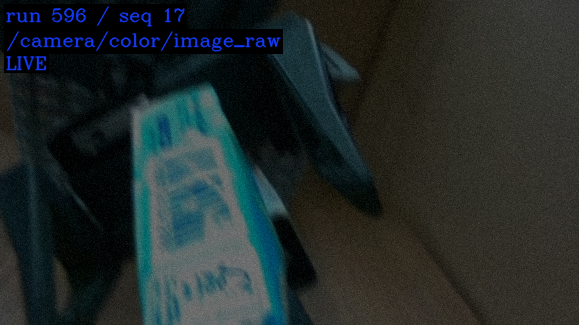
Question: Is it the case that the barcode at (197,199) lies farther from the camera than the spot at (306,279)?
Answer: nope

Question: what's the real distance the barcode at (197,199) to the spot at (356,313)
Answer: 20.4 inches

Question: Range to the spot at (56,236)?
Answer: 6.4 inches

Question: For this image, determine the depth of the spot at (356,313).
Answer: 21.8 inches

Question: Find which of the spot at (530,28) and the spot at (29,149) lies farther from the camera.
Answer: the spot at (530,28)

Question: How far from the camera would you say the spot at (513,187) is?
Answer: 23.4 inches

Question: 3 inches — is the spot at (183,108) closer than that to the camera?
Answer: nope

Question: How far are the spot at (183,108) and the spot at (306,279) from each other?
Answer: 5.9 inches

